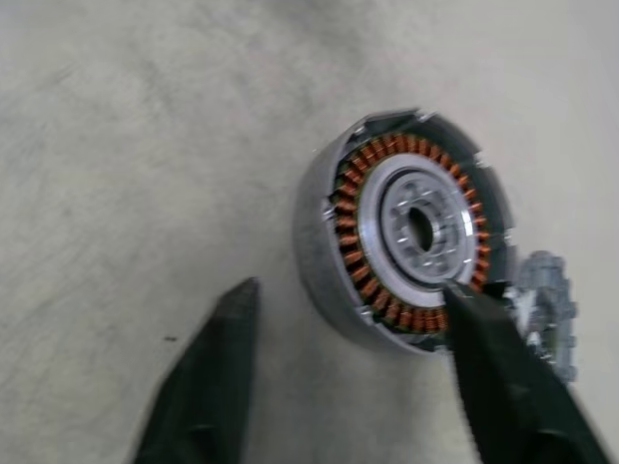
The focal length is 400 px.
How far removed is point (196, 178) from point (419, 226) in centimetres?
8.0

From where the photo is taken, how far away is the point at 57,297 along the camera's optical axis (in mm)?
88

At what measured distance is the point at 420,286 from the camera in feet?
0.416

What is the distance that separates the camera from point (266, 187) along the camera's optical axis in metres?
0.125

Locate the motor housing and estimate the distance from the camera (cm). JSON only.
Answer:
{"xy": [407, 230], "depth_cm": 13.3}

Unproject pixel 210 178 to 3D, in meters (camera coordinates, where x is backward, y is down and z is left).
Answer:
(-0.116, -0.016, 0.029)

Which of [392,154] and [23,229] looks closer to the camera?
[23,229]

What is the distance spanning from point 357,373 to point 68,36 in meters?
0.129

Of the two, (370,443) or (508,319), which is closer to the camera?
(508,319)

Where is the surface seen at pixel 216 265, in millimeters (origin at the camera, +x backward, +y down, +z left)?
(-109, 9, 26)

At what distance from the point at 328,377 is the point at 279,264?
1.47 inches

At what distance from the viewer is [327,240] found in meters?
0.111

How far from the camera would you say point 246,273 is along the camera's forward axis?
11.3 centimetres

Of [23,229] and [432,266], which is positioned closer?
[23,229]

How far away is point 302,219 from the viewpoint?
0.123m

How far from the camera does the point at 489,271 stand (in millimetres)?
152

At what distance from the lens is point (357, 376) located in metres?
0.124

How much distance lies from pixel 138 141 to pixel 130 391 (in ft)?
0.214
